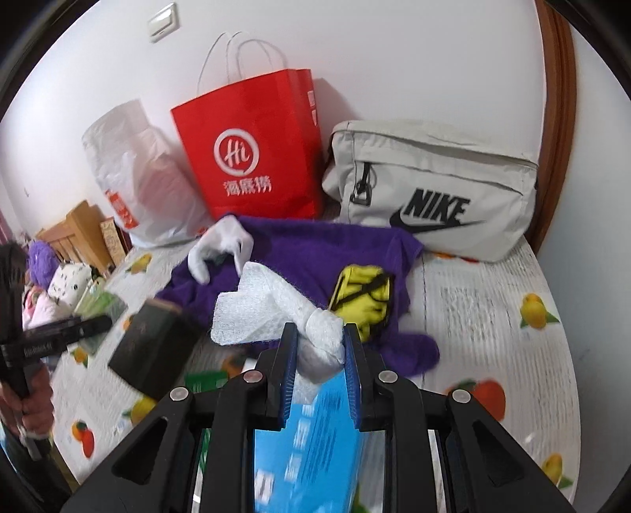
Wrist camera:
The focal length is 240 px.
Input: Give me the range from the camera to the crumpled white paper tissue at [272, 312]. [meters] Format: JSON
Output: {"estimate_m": 0.134}
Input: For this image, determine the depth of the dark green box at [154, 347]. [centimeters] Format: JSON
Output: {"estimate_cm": 22.0}
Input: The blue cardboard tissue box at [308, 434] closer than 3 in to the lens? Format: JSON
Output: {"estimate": false}
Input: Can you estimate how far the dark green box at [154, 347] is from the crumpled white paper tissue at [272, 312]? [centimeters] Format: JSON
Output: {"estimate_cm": 19.5}
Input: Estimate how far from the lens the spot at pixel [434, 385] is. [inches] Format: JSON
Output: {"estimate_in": 8.3}
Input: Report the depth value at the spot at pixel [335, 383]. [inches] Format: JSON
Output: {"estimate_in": 7.0}
